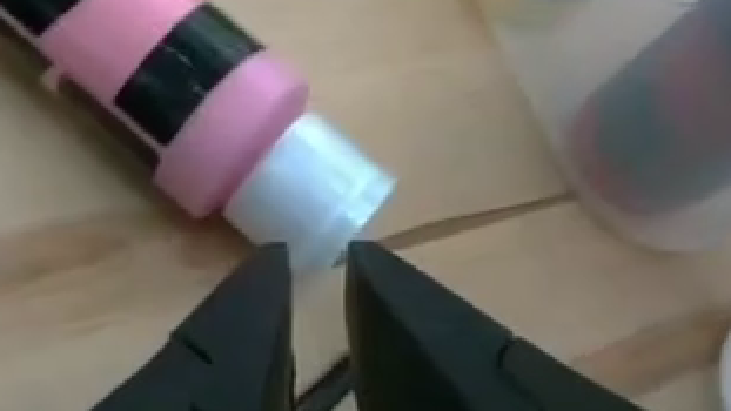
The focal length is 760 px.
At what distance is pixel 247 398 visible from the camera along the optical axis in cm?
6.4

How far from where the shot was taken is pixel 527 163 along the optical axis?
7.50 inches

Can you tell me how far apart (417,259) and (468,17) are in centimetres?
7.2

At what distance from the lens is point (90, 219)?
0.484ft

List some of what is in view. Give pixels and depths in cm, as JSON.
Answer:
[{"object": "pink paint bottle", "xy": [111, 31], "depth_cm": 12.9}]

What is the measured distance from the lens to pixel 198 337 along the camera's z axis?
75 millimetres

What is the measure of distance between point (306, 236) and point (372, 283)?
0.045 metres

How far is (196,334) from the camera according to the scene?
2.94 inches

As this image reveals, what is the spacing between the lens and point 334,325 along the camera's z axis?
15.7 cm

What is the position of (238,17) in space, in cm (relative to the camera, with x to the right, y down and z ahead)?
(-3.1, -4.5, 17.9)

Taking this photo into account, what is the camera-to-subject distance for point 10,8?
133 millimetres

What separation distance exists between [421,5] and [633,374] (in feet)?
0.330

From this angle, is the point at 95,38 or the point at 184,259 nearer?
the point at 95,38

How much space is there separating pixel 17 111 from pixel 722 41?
136mm

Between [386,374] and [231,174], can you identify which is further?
[231,174]

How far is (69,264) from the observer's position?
142 millimetres

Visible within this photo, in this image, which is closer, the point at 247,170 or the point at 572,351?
the point at 247,170

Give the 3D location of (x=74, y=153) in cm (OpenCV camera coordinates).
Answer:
(-6.1, -1.1, 15.1)
